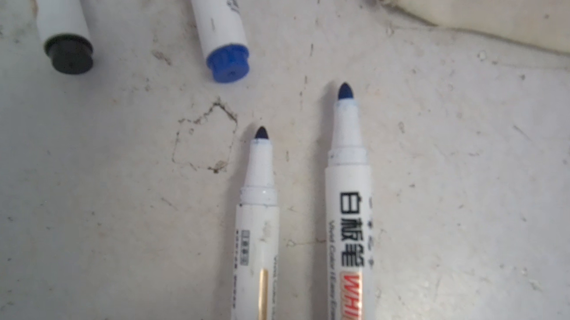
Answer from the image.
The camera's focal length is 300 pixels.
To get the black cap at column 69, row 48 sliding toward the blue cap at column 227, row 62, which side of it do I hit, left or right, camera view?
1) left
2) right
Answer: 1
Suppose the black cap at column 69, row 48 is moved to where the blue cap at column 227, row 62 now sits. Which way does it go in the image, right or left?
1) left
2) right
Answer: 2
